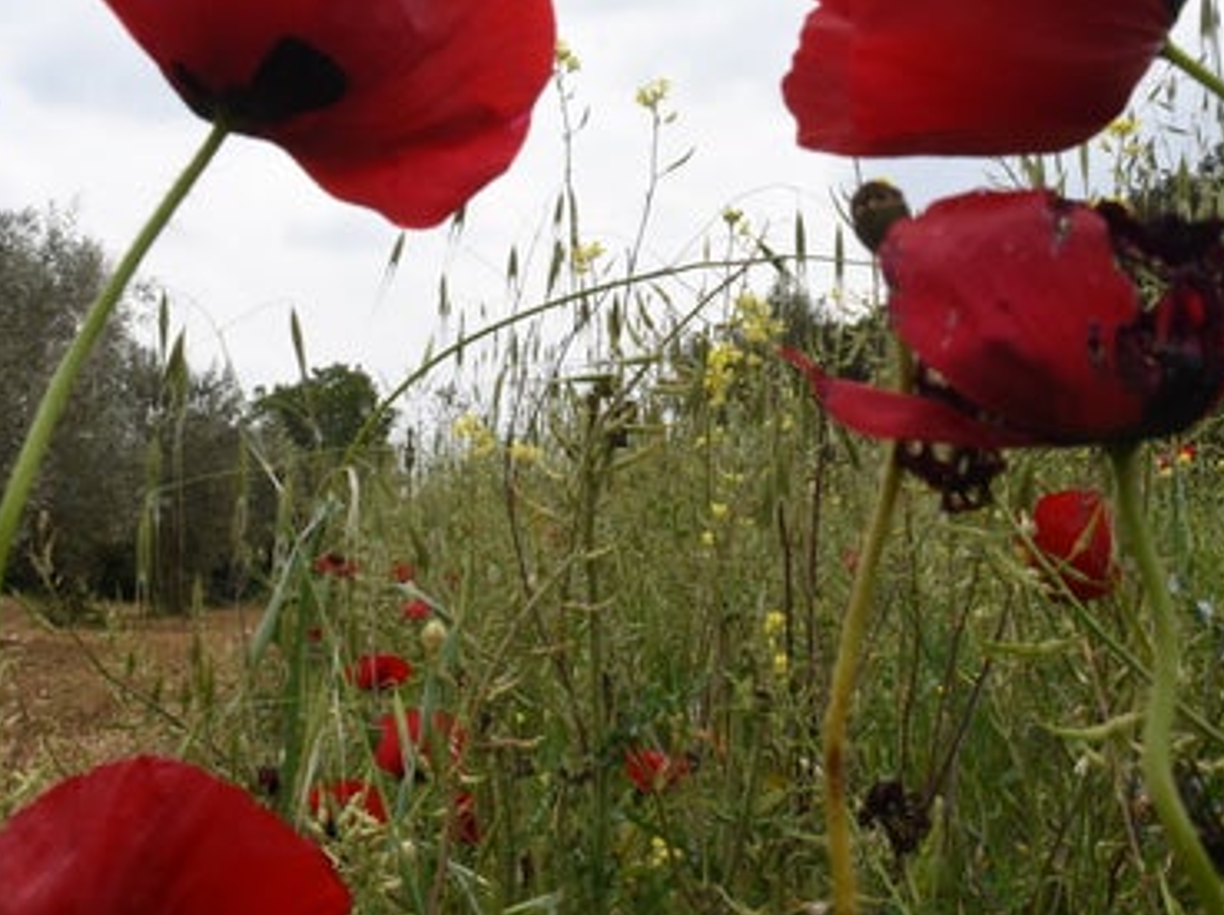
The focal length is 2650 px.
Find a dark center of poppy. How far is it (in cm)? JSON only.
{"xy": [267, 87], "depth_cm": 36.5}
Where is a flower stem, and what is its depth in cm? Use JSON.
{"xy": [1165, 704], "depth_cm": 28.6}
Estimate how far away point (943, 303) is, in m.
0.325
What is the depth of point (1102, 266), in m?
0.325
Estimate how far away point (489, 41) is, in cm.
36.6
